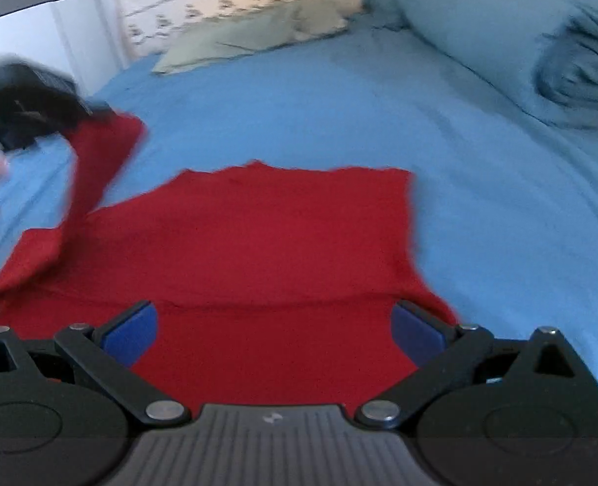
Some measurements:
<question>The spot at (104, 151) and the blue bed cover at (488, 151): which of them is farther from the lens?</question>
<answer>the blue bed cover</answer>
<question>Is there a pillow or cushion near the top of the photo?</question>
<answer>Yes, there is a pillow near the top of the photo.</answer>
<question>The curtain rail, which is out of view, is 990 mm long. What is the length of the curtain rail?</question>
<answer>990 mm</answer>
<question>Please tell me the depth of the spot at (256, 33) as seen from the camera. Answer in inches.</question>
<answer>about 41.7 inches</answer>
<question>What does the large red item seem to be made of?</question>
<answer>It seems to be made of soft fabric.</answer>
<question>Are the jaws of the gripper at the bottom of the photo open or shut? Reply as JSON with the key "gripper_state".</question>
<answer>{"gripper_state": "open"}</answer>
